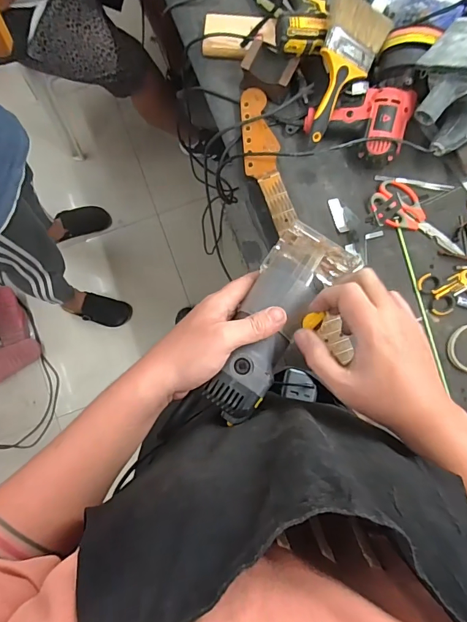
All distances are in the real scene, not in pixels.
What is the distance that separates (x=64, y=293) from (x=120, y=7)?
3.010ft

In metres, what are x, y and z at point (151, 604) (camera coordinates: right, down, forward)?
(-0.039, 0.138, 0.185)

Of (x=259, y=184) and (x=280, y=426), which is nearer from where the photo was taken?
(x=280, y=426)

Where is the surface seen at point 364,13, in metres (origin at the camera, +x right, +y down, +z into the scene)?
(0.222, -0.503, 0.696)

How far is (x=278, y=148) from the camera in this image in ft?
2.53

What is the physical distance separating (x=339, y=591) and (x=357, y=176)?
728 millimetres

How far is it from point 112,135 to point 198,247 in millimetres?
557

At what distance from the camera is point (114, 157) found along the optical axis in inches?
61.64

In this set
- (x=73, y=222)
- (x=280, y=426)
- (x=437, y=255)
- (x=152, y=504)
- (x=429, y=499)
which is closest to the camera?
(x=152, y=504)

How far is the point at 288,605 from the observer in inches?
7.46

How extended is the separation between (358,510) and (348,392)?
0.578ft

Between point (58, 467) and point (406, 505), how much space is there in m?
0.28

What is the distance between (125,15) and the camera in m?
1.26

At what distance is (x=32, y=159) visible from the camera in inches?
73.11

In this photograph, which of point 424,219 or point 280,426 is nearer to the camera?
point 280,426

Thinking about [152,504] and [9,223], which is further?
[9,223]

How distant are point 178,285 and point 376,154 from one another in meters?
0.93

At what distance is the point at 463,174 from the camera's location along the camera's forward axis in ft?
2.53

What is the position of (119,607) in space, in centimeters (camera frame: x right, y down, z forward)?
(-5.4, 14.1, 18.8)

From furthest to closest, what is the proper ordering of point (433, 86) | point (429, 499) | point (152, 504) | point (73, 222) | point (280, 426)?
point (73, 222)
point (433, 86)
point (280, 426)
point (429, 499)
point (152, 504)

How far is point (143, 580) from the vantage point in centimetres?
20.0

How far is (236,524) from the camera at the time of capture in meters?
0.23

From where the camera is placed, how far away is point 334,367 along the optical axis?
0.36 m
